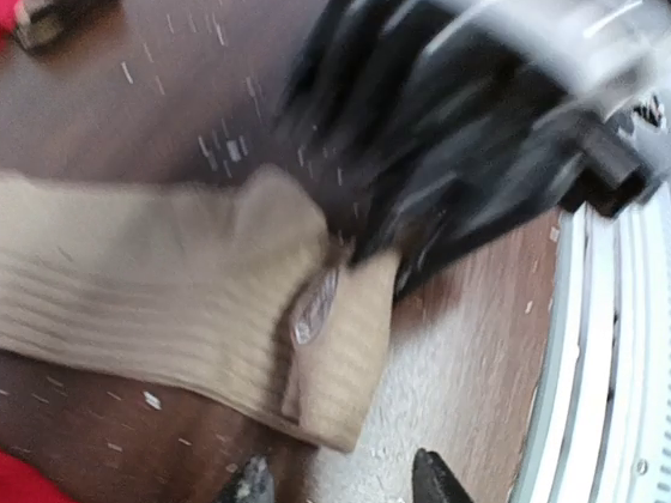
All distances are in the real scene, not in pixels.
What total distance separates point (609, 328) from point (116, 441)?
0.254 meters

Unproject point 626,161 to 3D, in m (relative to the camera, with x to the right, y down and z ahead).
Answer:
(0.084, -0.027, 0.094)

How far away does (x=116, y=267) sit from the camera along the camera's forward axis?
14.7 cm

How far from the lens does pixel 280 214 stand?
0.168 m

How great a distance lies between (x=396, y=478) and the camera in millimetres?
138

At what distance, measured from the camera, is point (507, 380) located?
16.8 centimetres

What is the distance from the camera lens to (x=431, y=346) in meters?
0.166

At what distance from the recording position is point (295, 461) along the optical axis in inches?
5.24

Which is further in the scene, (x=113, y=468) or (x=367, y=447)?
(x=367, y=447)

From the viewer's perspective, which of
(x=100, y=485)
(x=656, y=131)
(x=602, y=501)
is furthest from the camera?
(x=656, y=131)

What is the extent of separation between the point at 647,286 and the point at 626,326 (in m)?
0.046

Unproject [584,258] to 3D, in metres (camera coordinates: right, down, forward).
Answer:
(0.153, 0.003, 0.216)

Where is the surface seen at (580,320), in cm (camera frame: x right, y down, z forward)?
(13.7, 3.8, 19.4)

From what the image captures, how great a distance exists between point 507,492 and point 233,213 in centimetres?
17.3

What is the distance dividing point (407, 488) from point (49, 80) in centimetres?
27.4

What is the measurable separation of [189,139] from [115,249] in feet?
0.214

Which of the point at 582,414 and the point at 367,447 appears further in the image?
the point at 582,414

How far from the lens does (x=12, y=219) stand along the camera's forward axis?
14.2cm

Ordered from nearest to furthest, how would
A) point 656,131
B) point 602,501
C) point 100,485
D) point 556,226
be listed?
1. point 100,485
2. point 602,501
3. point 556,226
4. point 656,131

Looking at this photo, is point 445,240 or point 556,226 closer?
point 445,240

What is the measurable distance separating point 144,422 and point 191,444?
19mm

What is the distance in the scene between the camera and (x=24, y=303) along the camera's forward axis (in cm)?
12.9

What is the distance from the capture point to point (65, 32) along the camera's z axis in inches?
7.71
